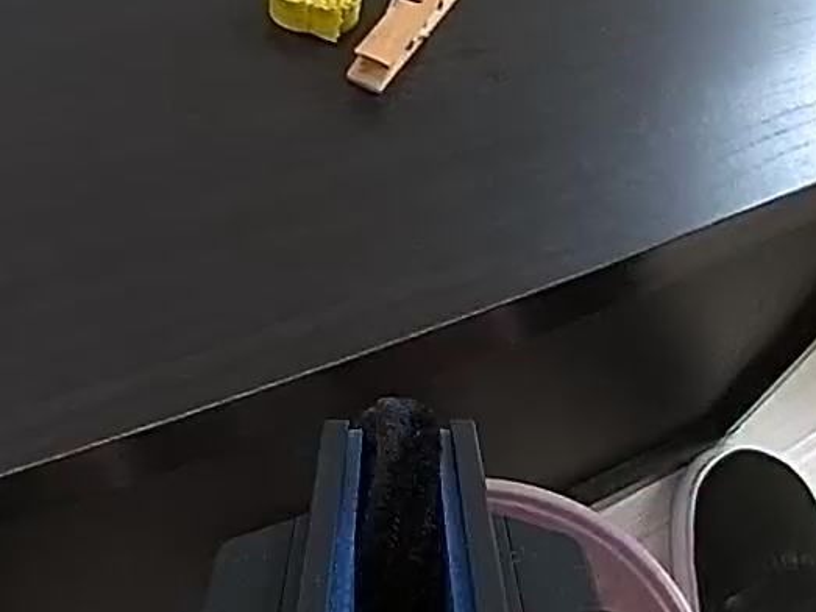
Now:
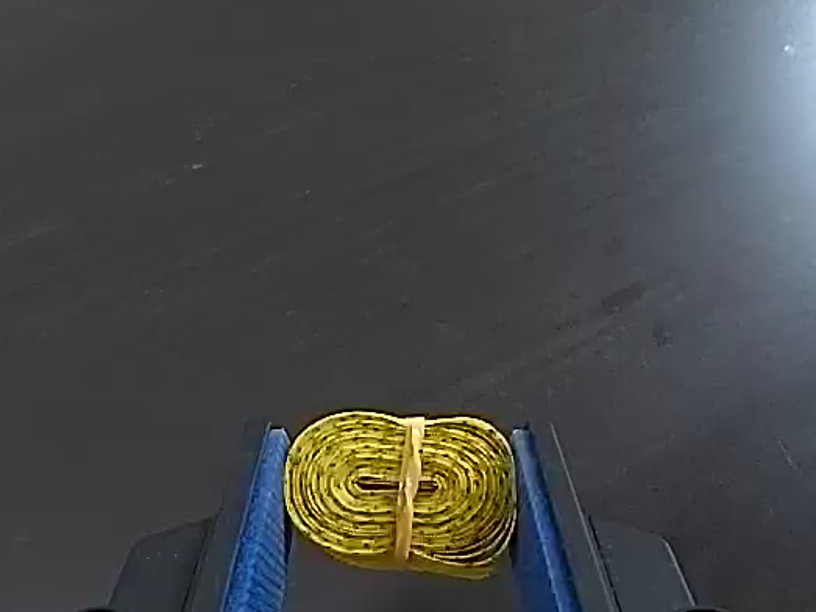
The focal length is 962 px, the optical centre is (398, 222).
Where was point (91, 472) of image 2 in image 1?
[63, 109]
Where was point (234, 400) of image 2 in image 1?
[177, 76]
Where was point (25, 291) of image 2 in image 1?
[34, 3]
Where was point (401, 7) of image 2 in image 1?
out of view
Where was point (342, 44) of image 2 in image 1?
out of view
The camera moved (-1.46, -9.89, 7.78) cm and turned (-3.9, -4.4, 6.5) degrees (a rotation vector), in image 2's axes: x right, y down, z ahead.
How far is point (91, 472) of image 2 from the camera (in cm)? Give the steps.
Match in image 1: (63, 109)
Lens distortion: too large to triangulate
Estimated depth: about 20.4 cm
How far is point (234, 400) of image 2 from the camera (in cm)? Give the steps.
Match in image 1: (177, 76)
Lens distortion: small
With the camera's turn undone = (177, 76) rotated by (3.9, 4.4, -6.5) degrees = (233, 33)
Parallax in y = 33 - 400 = -367 px
Pixels from centre = 33 - 222 = -189 px
Depth = (focal length * move down - pixels from centre * move ahead) / parallax = (962 * (-9.89) - (-189) * 7.78) / (-367) = (-9514.18 - (-1470.42)) / (-367) = -8043.76 / (-367) = 21.9 cm
